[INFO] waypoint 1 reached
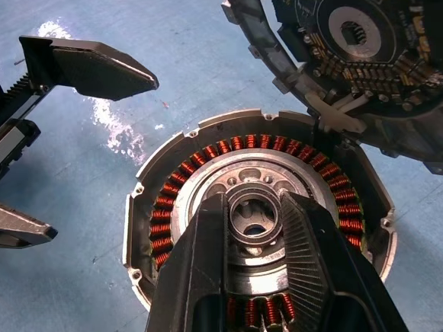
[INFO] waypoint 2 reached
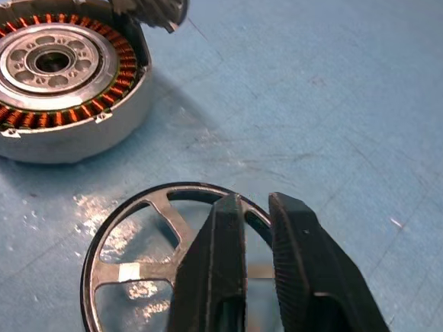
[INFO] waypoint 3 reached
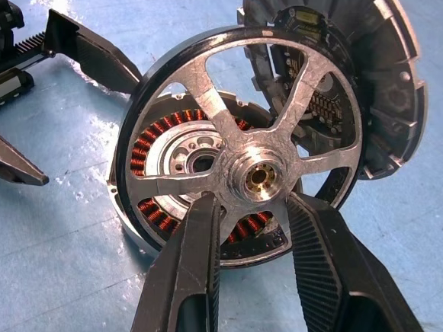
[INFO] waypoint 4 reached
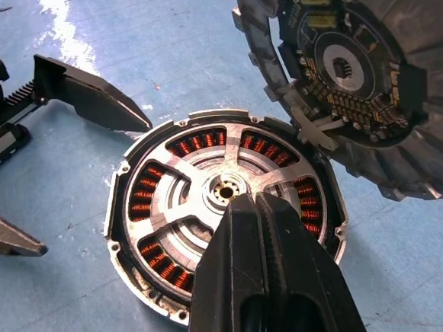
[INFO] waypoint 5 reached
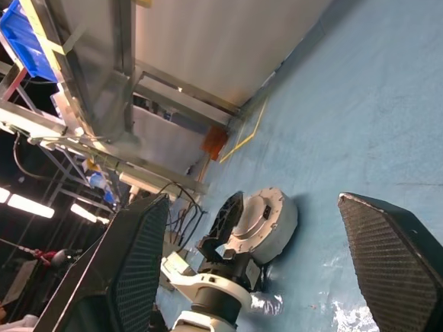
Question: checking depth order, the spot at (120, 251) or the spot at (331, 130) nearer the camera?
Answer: the spot at (120, 251)

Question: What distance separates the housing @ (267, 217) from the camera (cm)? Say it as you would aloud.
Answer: thirty-three centimetres

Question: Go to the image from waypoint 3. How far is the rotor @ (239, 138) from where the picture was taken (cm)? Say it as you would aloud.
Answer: nine centimetres

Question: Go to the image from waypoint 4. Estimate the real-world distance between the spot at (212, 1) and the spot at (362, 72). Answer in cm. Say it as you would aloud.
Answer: twenty-one centimetres

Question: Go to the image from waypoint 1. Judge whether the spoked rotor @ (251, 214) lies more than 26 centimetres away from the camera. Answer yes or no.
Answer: no

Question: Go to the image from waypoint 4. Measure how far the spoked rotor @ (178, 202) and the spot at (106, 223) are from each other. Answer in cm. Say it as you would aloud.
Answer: three centimetres

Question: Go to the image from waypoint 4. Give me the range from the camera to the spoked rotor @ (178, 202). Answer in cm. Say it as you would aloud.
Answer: twelve centimetres

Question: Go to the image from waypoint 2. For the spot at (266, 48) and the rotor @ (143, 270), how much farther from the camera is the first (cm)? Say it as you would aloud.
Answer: ten centimetres

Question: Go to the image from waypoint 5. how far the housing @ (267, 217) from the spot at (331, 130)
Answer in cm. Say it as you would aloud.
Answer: thirteen centimetres

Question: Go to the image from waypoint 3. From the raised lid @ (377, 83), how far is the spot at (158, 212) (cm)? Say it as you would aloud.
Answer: nine centimetres

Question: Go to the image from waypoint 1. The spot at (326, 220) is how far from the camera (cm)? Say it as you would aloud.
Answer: eight centimetres

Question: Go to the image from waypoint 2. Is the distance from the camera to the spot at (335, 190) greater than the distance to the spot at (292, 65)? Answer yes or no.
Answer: no

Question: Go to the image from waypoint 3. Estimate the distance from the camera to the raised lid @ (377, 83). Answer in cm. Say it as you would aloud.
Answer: nine centimetres

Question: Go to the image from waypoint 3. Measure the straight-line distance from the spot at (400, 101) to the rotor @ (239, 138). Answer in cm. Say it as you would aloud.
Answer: five centimetres

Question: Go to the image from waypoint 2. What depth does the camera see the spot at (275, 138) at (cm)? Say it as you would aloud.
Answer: seventeen centimetres

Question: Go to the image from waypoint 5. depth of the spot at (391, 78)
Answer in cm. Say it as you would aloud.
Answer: twenty-eight centimetres

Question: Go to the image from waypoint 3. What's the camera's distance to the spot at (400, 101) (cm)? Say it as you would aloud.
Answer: nine centimetres

